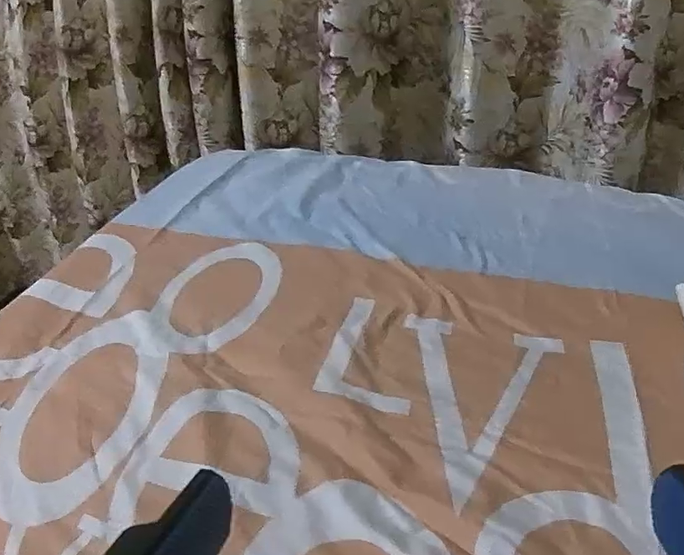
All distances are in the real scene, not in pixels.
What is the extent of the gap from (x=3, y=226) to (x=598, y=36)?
1.550 meters

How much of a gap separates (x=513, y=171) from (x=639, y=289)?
0.879ft

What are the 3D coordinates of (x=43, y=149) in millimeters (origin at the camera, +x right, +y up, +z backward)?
(-751, 324, -1098)

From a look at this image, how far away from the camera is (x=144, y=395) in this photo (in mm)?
324

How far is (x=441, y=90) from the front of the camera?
84.2cm

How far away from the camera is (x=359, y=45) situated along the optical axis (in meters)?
0.740

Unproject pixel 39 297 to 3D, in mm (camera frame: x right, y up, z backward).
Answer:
(-286, -12, -423)

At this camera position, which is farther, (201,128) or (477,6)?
(201,128)

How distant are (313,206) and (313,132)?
0.454m

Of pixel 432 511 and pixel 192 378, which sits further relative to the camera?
pixel 192 378

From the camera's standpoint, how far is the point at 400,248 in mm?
469

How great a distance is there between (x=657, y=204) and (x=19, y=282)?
1.711m

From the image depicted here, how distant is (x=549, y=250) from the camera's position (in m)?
0.456

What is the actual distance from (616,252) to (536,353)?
187mm

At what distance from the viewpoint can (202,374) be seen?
0.339 metres

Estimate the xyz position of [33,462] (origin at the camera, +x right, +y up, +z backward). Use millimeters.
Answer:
(-207, -111, -275)

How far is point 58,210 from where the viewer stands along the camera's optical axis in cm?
119.0

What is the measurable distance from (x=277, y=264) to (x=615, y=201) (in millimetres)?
398

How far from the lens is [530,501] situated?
0.777 ft

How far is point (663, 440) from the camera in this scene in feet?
0.845

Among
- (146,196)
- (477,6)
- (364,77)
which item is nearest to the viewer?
(146,196)

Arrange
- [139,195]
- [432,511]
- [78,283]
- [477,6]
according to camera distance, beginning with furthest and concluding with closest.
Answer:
[139,195] > [477,6] > [78,283] > [432,511]

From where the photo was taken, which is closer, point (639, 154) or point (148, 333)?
point (148, 333)
